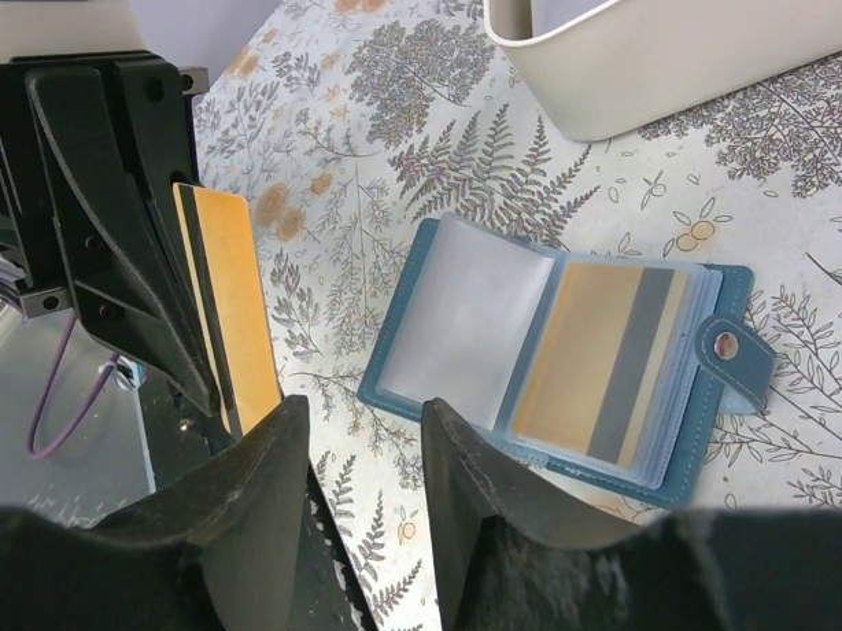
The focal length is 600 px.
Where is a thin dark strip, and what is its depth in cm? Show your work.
Pixel: (606, 445)
Edge pixels: (602, 458), (659, 269)
Span in pixels = sqrt((659 - 602)**2 + (458 - 269)**2) = 197 px
Physical span ~ 8.4 cm
Distance from the camera = focal length * physical span / span in pixels = 600 * 8.4 / 197 = 25.6 cm
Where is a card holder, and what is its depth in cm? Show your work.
Pixel: (488, 336)
Edge pixels: (398, 284), (758, 406)
Span in pixels = sqrt((758 - 398)**2 + (406 - 284)**2) = 380 px
Physical span ~ 16.6 cm
Distance from the camera = focal length * physical span / span in pixels = 600 * 16.6 / 380 = 26.2 cm
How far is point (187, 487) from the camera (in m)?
0.09
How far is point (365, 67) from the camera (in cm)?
47.5
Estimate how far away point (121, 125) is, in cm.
20.6
